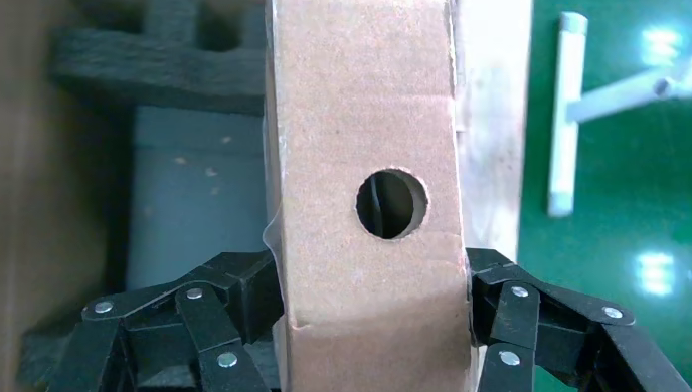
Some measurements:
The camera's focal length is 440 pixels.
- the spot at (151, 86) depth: 38.4 centimetres
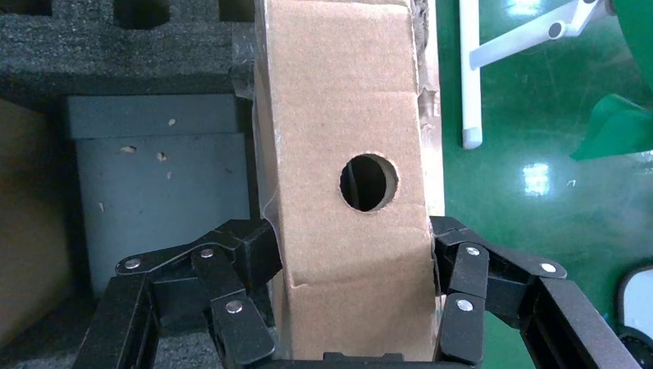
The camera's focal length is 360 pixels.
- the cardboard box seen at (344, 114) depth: 12.2 centimetres
